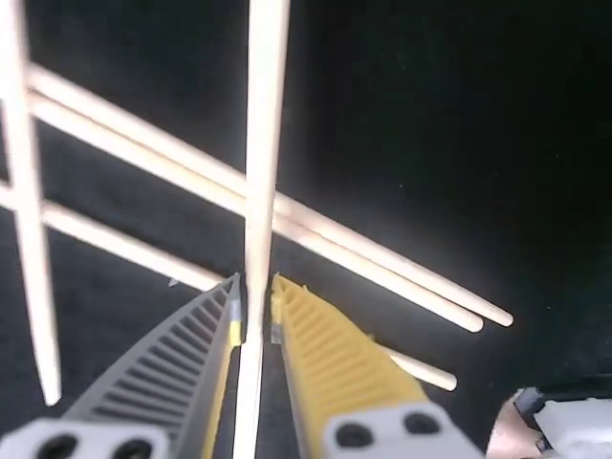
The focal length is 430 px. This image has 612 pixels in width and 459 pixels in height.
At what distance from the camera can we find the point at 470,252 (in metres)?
0.14

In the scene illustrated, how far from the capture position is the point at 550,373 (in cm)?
16.1

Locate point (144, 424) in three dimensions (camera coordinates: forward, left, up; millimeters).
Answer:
(76, 26, -35)

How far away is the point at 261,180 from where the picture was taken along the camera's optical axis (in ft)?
0.37

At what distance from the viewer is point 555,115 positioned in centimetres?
12.6

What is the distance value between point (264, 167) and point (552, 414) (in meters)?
0.15

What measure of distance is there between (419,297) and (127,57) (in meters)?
0.12

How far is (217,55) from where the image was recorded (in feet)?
0.40

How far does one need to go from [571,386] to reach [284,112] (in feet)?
0.48

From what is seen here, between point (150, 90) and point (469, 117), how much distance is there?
0.09 metres

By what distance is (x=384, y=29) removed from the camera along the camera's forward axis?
118mm

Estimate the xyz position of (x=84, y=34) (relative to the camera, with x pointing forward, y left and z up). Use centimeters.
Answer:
(12.3, 5.9, 5.3)

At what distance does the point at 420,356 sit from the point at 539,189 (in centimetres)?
7.2

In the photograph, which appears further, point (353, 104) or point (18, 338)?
point (18, 338)

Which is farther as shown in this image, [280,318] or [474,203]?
[474,203]

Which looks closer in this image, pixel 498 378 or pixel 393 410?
pixel 393 410

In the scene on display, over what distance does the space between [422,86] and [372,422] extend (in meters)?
0.09

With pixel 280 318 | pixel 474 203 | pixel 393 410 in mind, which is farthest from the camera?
pixel 474 203

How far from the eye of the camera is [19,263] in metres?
0.15

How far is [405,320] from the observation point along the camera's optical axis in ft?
0.51

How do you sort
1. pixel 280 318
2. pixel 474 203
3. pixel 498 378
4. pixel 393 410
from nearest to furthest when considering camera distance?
pixel 393 410, pixel 280 318, pixel 474 203, pixel 498 378

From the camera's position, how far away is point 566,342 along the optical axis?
0.15m

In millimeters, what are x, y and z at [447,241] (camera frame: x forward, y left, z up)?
(142, -50, -6)
